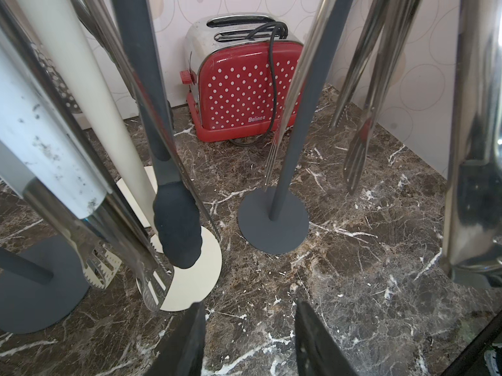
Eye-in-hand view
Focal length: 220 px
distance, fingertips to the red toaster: 0.41 meters
